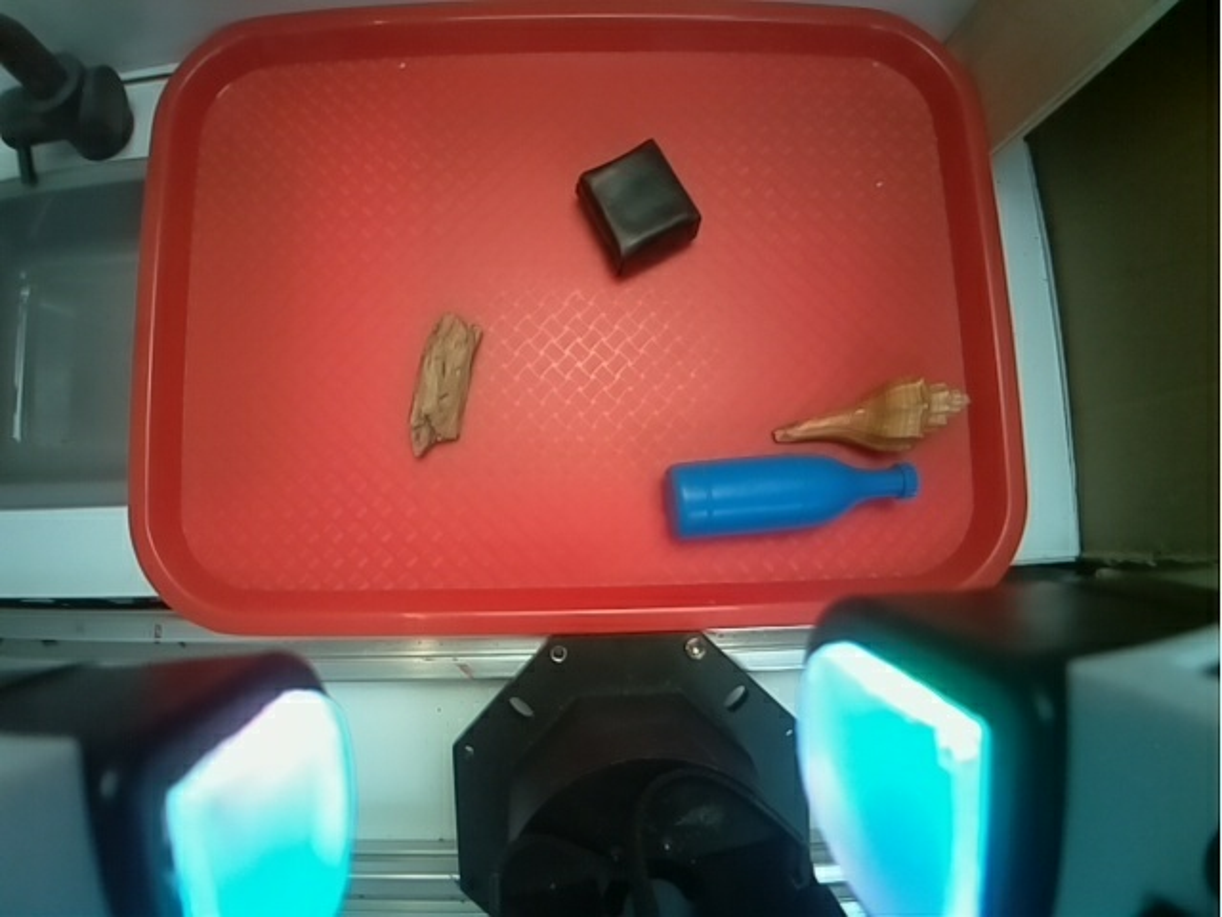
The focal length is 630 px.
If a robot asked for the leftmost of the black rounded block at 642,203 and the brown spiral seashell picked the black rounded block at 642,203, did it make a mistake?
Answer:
No.
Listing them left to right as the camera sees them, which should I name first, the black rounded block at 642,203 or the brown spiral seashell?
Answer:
The black rounded block.
